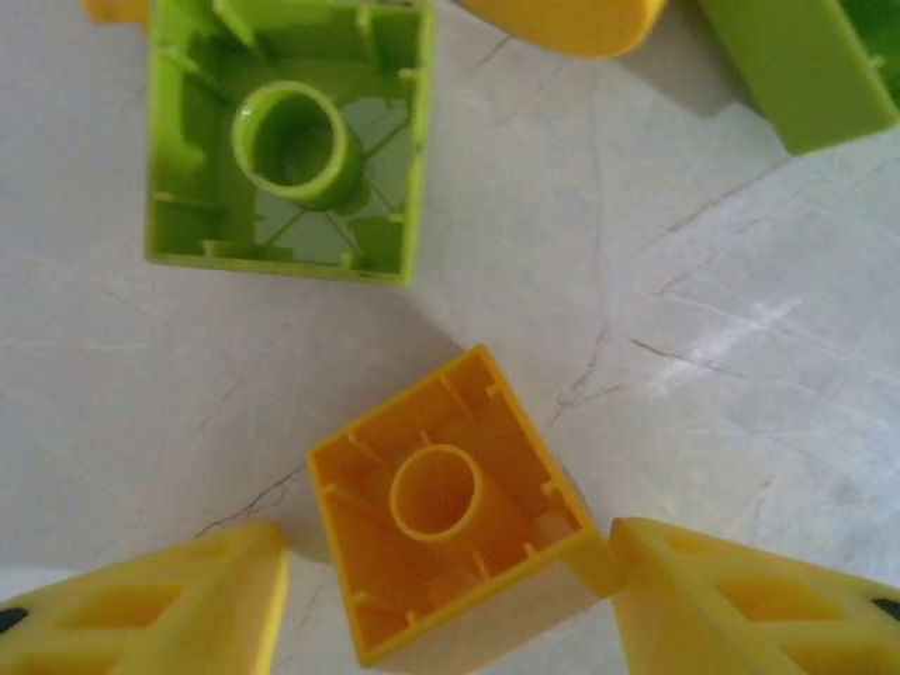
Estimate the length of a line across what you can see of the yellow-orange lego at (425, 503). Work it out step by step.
True size ≈ 3.8 cm
Edge pixels: (372, 412), (510, 648)
Size in the image = √((510 − 372)² + (648 − 412)²) = 273 px
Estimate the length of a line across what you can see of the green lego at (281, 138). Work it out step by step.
True size ≈ 3.2 cm
Edge pixels: (149, 135), (425, 142)
Size in the image = √((425 − 149)² + (142 − 135)²) = 276 px
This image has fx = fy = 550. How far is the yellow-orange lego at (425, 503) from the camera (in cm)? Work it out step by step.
Distance = focal length × true size / size in the image = 550 × 3.8 / 273 = 7.7 cm
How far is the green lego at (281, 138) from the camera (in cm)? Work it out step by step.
Distance = focal length × true size / size in the image = 550 × 3.2 / 276 = 6.4 cm
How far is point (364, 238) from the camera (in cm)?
8.6
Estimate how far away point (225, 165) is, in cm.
8.1
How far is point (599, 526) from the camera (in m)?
0.094
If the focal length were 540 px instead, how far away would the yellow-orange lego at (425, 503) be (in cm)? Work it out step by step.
Distance = focal length × true size / size in the image = 540 × 3.8 / 273 = 7.5 cm
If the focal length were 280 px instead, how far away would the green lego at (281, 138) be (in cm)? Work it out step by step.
Distance = focal length × true size / size in the image = 280 × 3.2 / 276 = 3.2 cm
